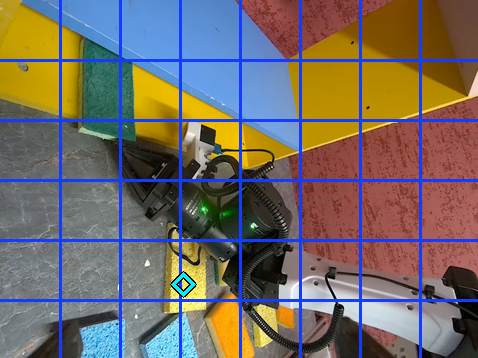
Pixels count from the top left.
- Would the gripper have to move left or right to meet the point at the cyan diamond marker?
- Left.
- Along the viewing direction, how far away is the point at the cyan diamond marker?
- Approx. 38.2 centimeters.
